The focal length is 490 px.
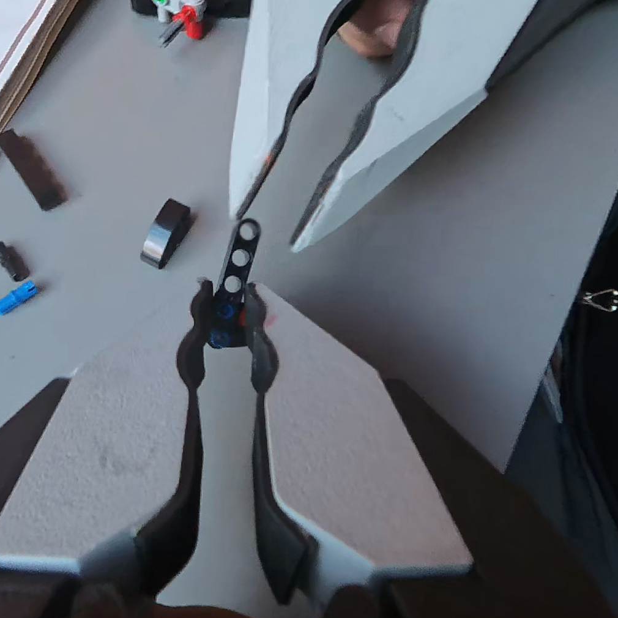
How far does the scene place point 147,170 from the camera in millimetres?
195

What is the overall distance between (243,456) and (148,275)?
0.074 meters

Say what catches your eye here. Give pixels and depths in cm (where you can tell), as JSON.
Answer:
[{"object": "long dark brick", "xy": [31, 169], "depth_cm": 17.6}, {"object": "black perforated lego beam", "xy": [237, 263]}, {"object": "blue pin", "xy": [15, 297], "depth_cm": 15.6}, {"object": "grey table", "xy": [126, 139], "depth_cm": 19.9}]

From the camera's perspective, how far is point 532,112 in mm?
248

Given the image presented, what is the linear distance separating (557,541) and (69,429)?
74mm

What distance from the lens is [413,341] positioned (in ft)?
0.619

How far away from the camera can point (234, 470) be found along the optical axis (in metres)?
0.156

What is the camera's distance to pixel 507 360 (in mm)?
193

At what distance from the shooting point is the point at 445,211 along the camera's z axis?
0.216 m

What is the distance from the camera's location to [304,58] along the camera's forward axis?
134 millimetres

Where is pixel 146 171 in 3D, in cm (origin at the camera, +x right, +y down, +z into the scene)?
(-6.7, -5.5, 19.4)

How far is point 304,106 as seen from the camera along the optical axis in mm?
224

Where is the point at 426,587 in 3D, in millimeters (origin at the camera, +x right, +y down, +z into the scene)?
(14, 35, 63)
